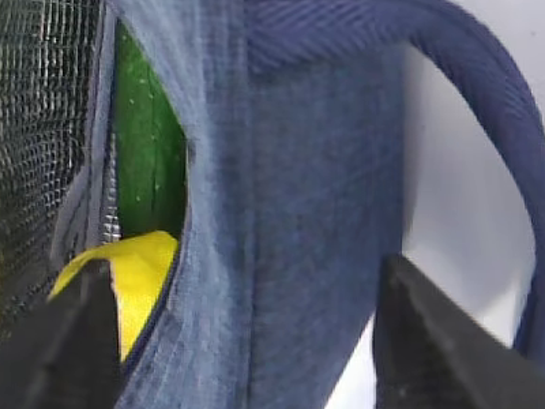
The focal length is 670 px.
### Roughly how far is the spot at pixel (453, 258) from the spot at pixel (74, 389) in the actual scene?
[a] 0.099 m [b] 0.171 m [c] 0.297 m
b

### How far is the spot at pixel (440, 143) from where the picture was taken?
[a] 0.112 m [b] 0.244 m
b

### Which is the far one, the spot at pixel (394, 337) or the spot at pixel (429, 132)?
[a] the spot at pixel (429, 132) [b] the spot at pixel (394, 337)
a

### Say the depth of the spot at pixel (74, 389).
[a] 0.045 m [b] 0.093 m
b

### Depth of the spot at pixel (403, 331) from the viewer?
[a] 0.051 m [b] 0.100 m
b

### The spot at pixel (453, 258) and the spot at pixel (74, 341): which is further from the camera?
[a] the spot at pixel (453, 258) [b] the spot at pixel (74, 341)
a

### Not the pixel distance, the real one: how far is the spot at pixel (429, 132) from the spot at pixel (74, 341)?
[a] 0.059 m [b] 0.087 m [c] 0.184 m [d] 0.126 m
c

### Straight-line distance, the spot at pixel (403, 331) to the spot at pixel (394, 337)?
0.005 m

